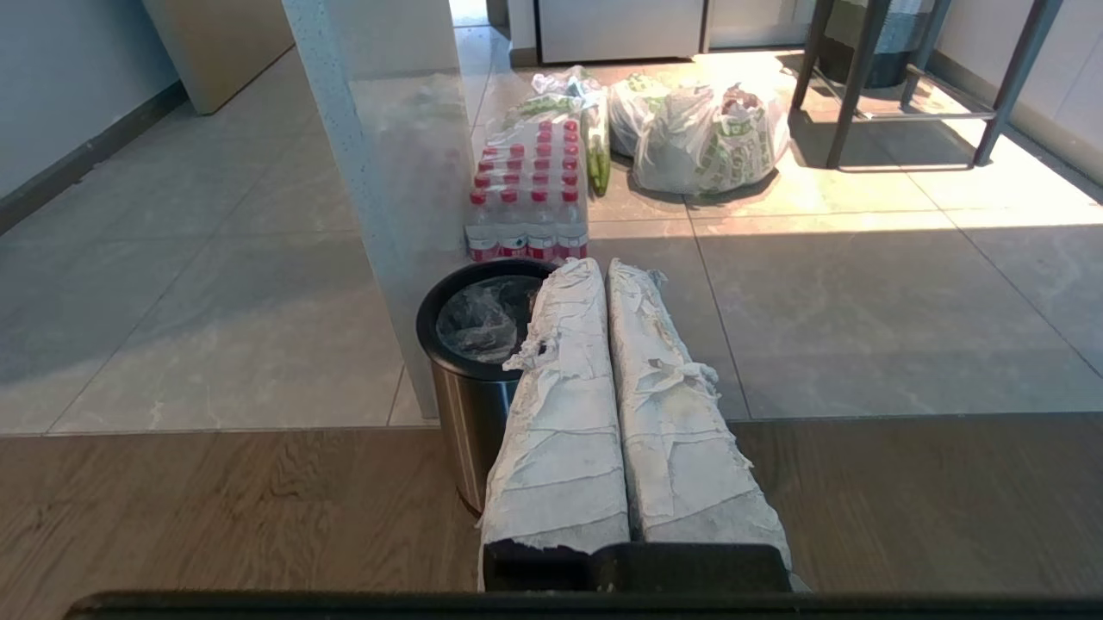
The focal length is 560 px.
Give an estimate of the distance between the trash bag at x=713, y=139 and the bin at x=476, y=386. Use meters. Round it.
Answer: 1.02 meters
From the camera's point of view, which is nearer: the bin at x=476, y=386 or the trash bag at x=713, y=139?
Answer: the bin
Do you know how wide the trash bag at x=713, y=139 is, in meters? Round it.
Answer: 0.26 meters
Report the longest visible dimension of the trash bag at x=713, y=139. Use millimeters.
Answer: 378 millimeters
